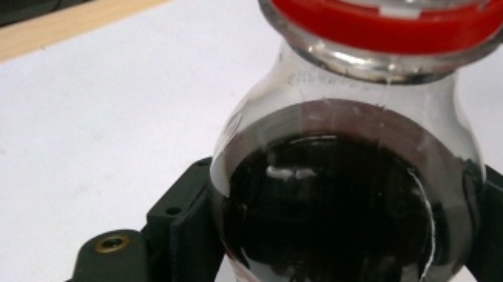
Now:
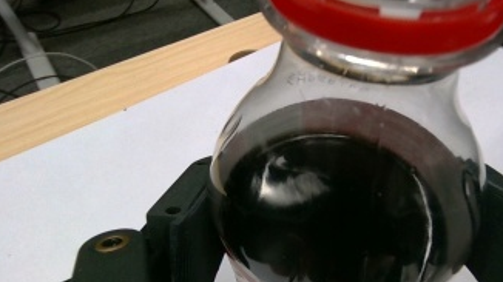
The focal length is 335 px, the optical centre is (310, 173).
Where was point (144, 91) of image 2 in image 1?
[64, 36]
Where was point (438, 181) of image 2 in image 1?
on the gripper
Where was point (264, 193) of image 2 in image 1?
moved
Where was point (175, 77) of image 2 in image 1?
[94, 26]
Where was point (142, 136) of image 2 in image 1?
[63, 67]
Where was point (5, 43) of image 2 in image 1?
out of view
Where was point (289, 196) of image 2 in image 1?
moved
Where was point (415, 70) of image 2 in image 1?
on the gripper
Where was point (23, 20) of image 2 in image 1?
out of view
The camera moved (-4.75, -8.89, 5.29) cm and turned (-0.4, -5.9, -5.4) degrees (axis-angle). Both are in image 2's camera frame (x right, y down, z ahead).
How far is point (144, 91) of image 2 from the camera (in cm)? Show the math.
Match in image 1: (64, 36)
Lens distortion: small
Without the rotation = (64, 36) rotated by (0.4, 5.9, 5.4) degrees = (126, 22)
Parallax in y = 22 − 91 = -69 px
Pixels from centre = 22 − 173 = -151 px
Depth = (focal length × move down − pixels from centre × move ahead) / parallax = (335 × (-8.89) − (-151) × 5.29) / (-69) = (-2978.15 − (-798.79)) / (-69) = -2179.36 / (-69) = 31.6 cm
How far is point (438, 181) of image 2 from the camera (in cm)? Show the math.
Match in image 1: it moves with the camera, so can't triangulate
Depth ≈ 6.8 cm
